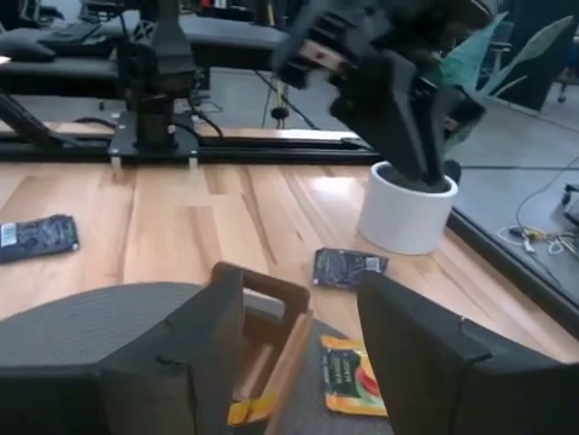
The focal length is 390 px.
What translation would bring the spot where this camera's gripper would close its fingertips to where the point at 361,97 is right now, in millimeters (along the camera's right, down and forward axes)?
(44, -101, 162)

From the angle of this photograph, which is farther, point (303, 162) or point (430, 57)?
point (303, 162)

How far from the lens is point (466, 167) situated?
130.60 inches

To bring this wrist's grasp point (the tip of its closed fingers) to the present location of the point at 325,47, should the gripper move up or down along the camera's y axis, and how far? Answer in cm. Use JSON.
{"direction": "up", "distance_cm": 12.5}

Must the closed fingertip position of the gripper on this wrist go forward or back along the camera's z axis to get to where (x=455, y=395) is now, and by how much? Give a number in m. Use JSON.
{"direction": "back", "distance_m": 0.045}

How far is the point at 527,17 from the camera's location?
4426 millimetres

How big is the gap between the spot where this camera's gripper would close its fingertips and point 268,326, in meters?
0.18

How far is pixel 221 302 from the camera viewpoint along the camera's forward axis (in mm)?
80

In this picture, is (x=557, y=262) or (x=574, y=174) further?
(x=574, y=174)

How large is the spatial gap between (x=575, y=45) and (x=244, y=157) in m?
6.04

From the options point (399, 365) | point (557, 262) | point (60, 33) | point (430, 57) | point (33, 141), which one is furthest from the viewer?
point (557, 262)

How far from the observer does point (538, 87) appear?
5.05m

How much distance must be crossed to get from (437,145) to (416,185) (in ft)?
0.53

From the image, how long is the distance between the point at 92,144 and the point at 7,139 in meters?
0.12

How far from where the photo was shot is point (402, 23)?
277mm

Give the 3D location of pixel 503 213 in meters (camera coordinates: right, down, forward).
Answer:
(1.389, -0.027, 2.612)

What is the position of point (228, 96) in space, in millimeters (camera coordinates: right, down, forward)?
(-614, -1209, 3880)

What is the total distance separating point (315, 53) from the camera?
247 millimetres

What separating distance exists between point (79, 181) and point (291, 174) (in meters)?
0.29

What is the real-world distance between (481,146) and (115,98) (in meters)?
3.84

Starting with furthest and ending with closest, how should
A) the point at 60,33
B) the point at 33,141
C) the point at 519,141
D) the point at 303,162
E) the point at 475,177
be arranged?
the point at 519,141 > the point at 475,177 > the point at 60,33 > the point at 303,162 > the point at 33,141

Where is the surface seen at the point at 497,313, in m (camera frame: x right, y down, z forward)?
(0.193, 0.089, 0.371)

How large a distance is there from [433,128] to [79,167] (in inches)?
18.18

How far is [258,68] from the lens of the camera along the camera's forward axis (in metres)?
0.86

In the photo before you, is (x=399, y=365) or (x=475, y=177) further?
(x=475, y=177)

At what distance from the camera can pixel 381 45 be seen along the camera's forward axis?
0.27 meters

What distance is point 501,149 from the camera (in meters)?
3.93
